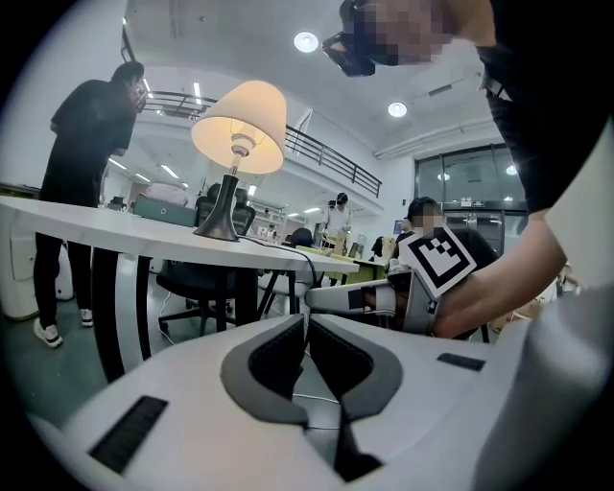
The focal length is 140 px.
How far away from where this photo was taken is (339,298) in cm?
14.9

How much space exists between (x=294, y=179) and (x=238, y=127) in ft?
11.747

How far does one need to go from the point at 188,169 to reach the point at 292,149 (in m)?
2.480

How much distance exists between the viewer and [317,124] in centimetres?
349.8

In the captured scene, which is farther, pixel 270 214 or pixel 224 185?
pixel 270 214

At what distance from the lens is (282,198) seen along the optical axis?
451.9 cm

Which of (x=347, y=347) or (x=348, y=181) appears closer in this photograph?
(x=347, y=347)

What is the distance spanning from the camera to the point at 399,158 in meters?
4.025

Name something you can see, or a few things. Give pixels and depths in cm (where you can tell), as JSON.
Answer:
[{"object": "long white table", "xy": [116, 228]}, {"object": "dark balcony railing", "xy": [327, 159], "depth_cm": 366.8}, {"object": "lit lamp", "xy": [240, 125], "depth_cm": 23.3}, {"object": "black swivel chair", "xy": [197, 287], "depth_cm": 60.5}]

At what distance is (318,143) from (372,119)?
83.23 inches

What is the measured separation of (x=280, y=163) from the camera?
31.7 cm

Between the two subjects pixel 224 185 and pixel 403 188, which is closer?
pixel 224 185

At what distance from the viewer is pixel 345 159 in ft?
12.840

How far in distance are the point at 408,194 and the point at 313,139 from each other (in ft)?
10.528

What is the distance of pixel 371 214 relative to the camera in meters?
4.752

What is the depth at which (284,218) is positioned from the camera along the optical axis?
3.398 metres

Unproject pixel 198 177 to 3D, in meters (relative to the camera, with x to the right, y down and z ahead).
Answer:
(-2.175, -1.352, 2.344)

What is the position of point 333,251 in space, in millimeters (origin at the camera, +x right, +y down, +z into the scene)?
(310, 76, 1684)
